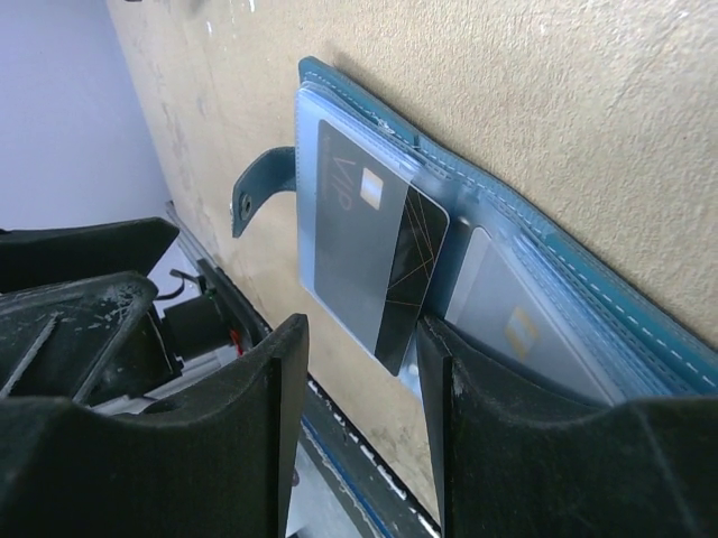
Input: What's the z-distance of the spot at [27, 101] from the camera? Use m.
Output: Approximately 0.547 m
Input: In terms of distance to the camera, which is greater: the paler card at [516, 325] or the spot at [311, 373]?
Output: The spot at [311, 373]
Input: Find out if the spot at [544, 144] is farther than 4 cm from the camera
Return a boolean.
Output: True
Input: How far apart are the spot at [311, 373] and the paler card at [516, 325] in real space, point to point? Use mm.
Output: Approximately 236 mm
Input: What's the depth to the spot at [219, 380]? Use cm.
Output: Approximately 8.9 cm
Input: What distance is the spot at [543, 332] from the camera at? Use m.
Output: Approximately 0.096 m
